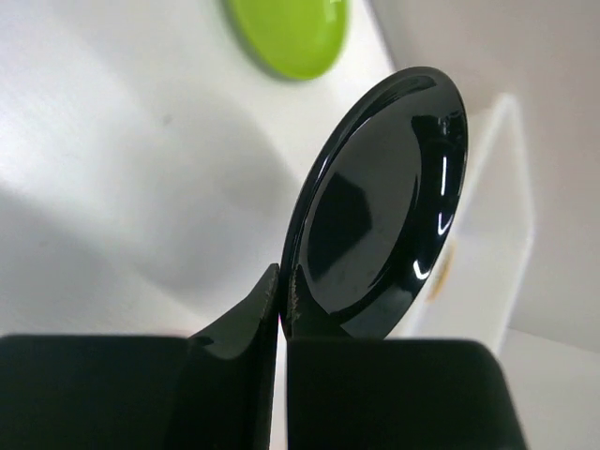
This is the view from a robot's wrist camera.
> Would the spot at (543, 343) be more than 20 inches from the camera in this shot?
yes
> Can you tell how far the spot at (488, 86) is from the camera?
about 18.0 inches
> Is the distance from the camera to the spot at (527, 412) smaller than the distance from the camera to the spot at (499, 52)?
no
> Give me the range from the camera to the spot at (569, 168).
about 19.5 inches
> Which is the closer of the two, the spot at (569, 44) or the spot at (57, 228)?
the spot at (57, 228)
